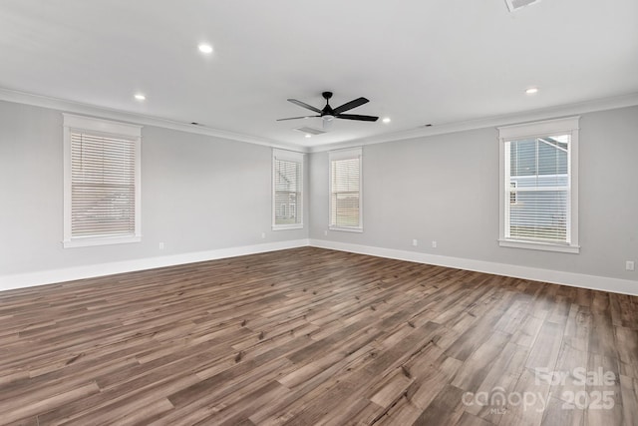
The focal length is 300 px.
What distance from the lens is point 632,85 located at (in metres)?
3.76

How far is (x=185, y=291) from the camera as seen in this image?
4129mm

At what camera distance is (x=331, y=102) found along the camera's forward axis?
4406mm

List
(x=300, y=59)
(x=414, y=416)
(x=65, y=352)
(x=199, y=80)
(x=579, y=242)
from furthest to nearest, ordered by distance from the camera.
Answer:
(x=579, y=242), (x=199, y=80), (x=300, y=59), (x=65, y=352), (x=414, y=416)

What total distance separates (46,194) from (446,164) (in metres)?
6.65

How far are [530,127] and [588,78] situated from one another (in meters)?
1.37

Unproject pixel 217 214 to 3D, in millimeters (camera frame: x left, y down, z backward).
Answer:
(2154, 42, -6445)

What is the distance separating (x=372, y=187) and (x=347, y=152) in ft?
3.68

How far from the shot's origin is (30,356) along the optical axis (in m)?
2.40

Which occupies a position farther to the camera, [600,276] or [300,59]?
[600,276]

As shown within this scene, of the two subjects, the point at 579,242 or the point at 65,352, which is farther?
the point at 579,242

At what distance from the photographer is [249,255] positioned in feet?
22.4

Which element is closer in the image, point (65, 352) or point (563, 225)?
point (65, 352)

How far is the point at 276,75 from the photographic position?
3527mm

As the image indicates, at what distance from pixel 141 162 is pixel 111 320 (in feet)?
10.3

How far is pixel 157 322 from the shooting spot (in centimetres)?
308

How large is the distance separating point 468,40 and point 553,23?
632 mm

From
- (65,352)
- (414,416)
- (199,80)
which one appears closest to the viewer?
(414,416)

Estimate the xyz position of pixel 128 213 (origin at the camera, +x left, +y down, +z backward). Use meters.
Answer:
(3.33, 0.00, -5.27)

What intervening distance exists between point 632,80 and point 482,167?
2.11 m

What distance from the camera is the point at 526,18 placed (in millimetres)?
2426

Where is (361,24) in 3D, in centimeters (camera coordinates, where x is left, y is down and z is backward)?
(-36, -158, -254)

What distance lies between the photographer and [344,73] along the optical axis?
3.46 metres
